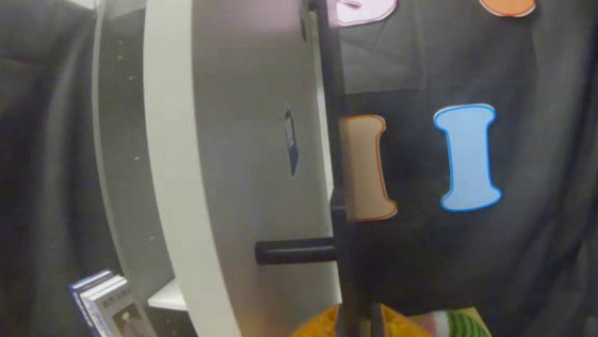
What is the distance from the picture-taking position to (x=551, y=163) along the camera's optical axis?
734mm

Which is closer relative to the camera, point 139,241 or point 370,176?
point 139,241

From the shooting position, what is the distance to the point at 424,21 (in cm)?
80.6

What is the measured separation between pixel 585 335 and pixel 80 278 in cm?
162.9

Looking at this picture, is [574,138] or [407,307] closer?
[574,138]

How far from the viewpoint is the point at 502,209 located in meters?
0.825

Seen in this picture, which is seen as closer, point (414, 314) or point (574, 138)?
point (574, 138)

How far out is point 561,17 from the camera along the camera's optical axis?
2.127 feet

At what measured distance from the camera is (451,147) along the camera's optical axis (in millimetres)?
845

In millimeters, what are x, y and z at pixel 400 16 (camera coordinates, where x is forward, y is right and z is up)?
(824, 254, 469)

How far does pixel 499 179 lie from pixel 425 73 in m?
0.382

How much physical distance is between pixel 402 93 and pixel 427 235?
451 millimetres

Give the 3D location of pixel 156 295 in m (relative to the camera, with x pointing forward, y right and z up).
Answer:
(0.574, -0.276, -0.266)

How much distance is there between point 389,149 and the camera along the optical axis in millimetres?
894

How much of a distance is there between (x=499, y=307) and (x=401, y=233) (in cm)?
45.2

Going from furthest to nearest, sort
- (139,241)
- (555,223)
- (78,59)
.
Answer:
1. (78,59)
2. (555,223)
3. (139,241)

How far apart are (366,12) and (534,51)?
1.555ft

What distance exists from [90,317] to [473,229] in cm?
108.9

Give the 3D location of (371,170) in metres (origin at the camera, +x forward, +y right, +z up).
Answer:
(0.903, 0.189, -0.005)

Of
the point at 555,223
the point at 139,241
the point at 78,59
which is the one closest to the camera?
the point at 139,241

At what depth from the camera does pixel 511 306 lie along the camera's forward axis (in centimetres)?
87.2

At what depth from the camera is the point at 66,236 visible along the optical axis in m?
0.927

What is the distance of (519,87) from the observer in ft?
2.473
